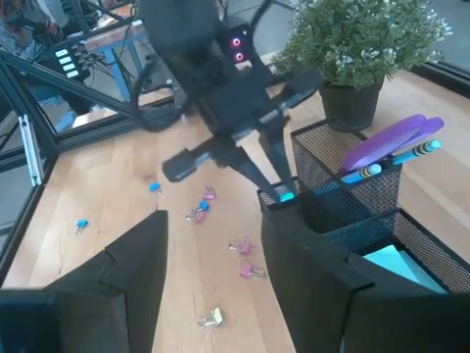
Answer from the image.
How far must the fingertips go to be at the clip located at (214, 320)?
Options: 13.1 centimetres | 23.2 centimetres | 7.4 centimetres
23.2 centimetres
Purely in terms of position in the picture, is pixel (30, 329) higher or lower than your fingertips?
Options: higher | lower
lower
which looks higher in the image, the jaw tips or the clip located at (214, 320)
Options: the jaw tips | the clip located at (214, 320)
the jaw tips
